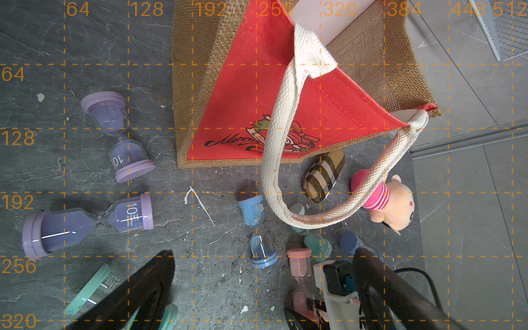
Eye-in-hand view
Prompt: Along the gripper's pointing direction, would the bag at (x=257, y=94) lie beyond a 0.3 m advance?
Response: nope

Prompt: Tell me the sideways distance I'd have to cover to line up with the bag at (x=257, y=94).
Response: left 0.006 m

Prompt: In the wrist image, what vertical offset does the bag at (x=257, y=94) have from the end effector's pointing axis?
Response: up 0.058 m

